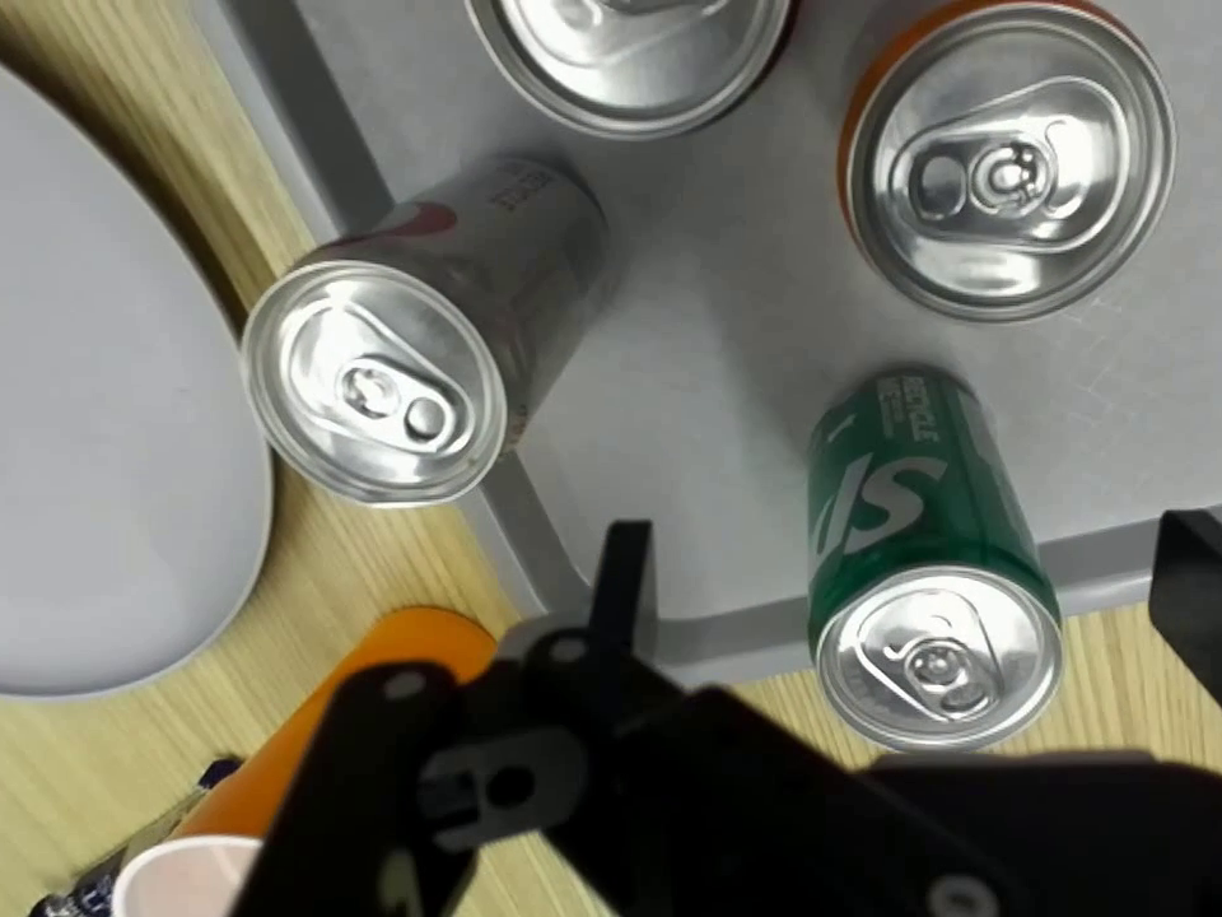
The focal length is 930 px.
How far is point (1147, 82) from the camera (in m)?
0.149
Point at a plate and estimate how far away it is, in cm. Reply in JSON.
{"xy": [91, 492], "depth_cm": 33.5}
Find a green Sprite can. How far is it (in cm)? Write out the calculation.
Pixel: (933, 628)
Edge pixels: (811, 584), (1031, 538)
Span in the image = √((1031 − 811)² + (584 − 538)²) = 225 px
Physical span ≈ 5.2 cm
Depth = focal length × physical span / span in the image = 930 × 5.2 / 225 = 21.5 cm
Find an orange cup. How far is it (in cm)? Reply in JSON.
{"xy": [181, 876], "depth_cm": 28.0}
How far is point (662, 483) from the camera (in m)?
0.313
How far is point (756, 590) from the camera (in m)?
0.330
